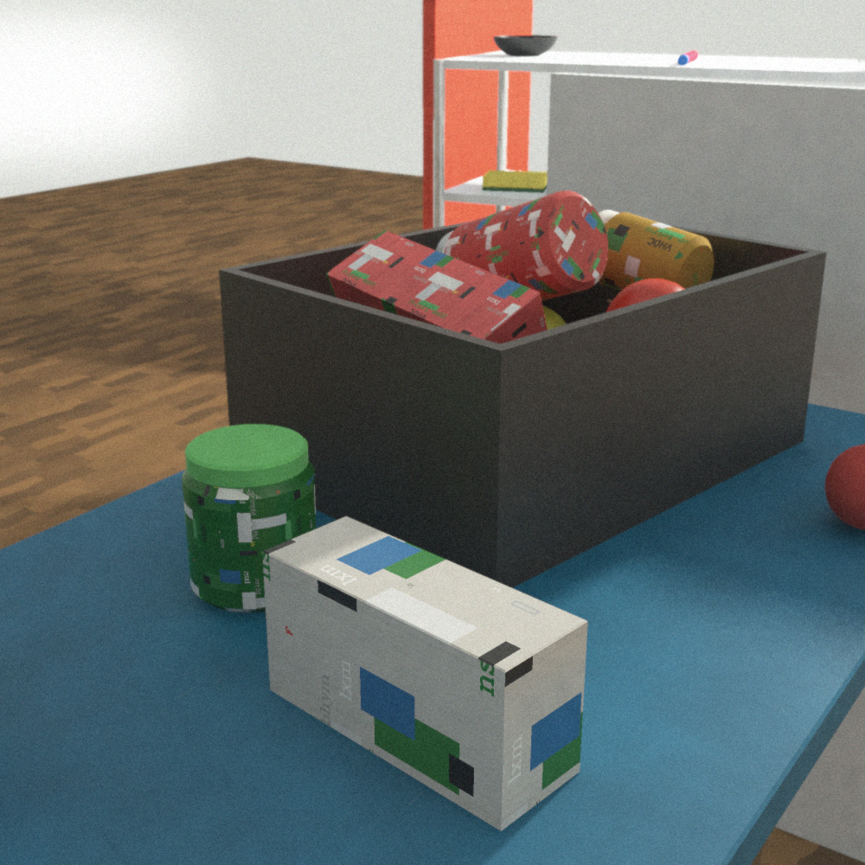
So how far away from us is the jar located at (536, 244) in this picture? Reply in plain English.
Answer:
Depth: 927mm.
how much farther is the surface at (599, 364) compared to the box located at (428, 665)
Reply in plain English.
Answer:
225mm more distance.
The surface at (821, 367) vs the surface at (222, 406): is the first one nearer the camera? (Y/N)
Answer:
Y
Is it the case that the surface at (524, 75) is closer to the camera than the surface at (727, 127)? (Y/N)
Answer:
N
I want to know how far the surface at (620, 294) is from the camera. Reply in plain English.
Answer:
Its depth is about 955mm.
Estimate the camera's range to the surface at (443, 338). Reply in plain English.
Answer:
Its depth is about 752mm.
